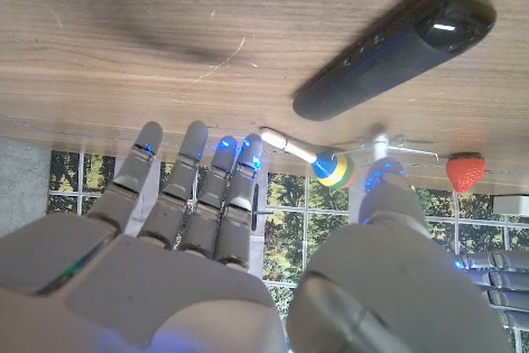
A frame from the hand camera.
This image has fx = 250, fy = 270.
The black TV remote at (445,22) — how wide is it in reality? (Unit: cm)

Approximately 3.4 centimeters.

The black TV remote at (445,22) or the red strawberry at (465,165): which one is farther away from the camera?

the red strawberry

